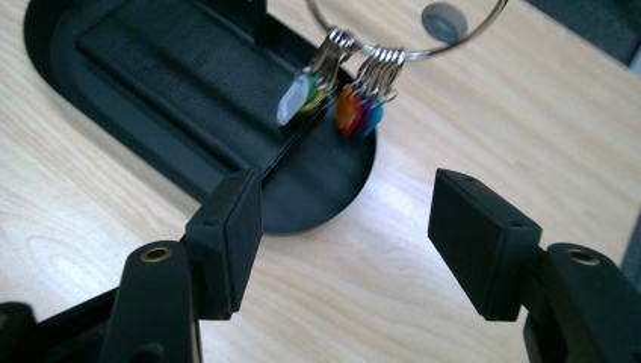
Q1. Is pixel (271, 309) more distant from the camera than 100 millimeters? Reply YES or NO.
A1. YES

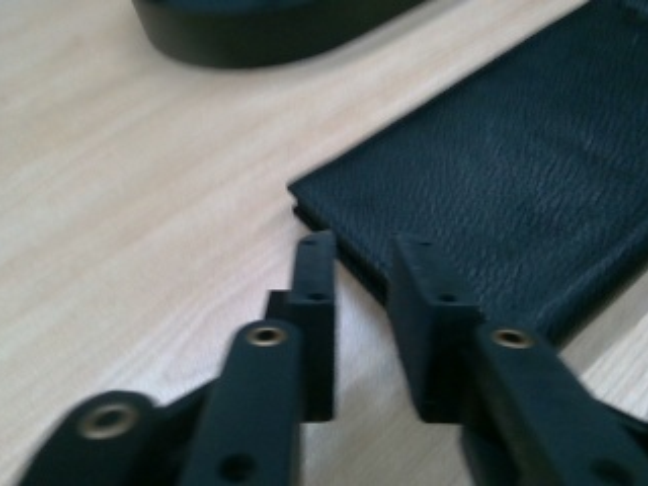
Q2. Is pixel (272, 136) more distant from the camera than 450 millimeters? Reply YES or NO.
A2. NO

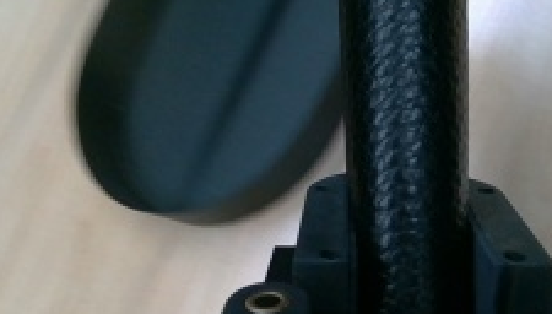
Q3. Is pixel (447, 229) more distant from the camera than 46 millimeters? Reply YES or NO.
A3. YES

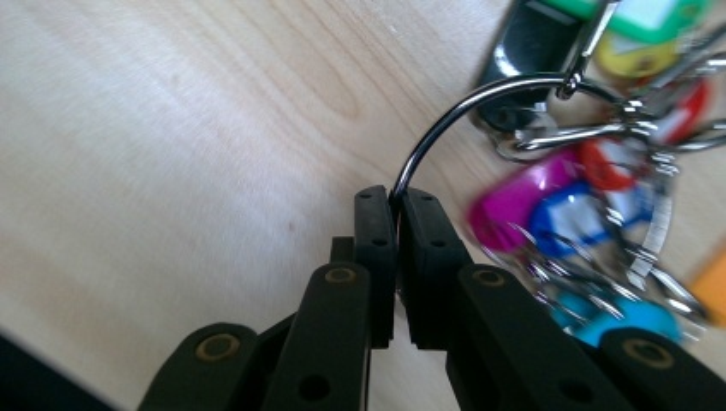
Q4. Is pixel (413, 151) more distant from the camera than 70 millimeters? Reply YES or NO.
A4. YES

